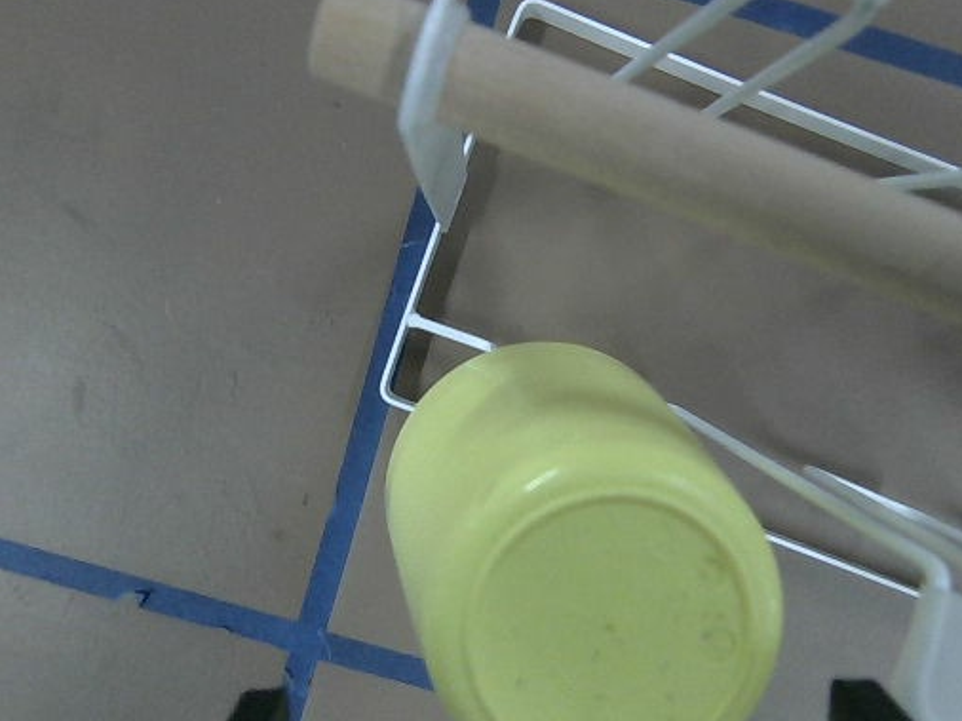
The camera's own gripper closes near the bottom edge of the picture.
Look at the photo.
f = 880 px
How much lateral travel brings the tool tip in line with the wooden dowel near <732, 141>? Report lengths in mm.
Right 19 mm.
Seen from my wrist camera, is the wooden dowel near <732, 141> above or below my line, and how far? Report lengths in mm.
Up 93 mm.
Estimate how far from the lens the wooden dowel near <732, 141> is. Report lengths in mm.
About 111 mm.
